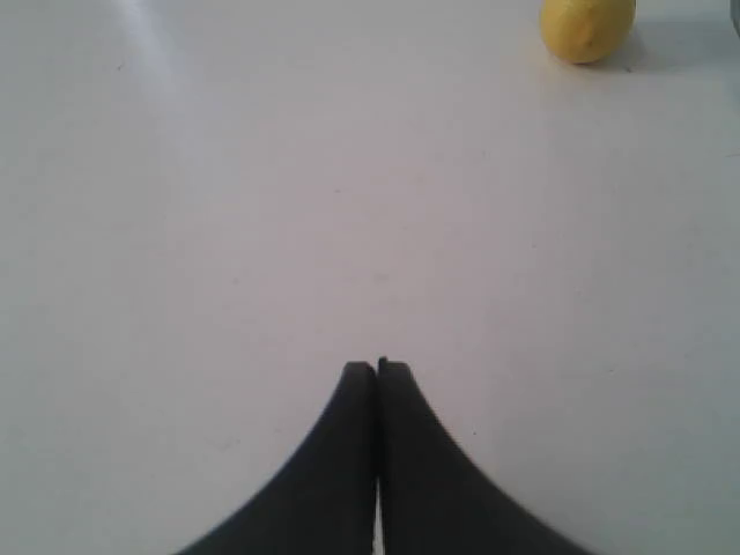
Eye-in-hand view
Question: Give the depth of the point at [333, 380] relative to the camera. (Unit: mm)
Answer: 238 mm

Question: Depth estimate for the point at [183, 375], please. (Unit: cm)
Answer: 24.8 cm

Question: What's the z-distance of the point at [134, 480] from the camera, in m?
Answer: 0.220 m

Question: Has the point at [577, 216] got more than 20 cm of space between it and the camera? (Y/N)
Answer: Y

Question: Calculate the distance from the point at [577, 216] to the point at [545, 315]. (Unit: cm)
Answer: 6.5 cm

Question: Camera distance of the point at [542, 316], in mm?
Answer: 250 mm

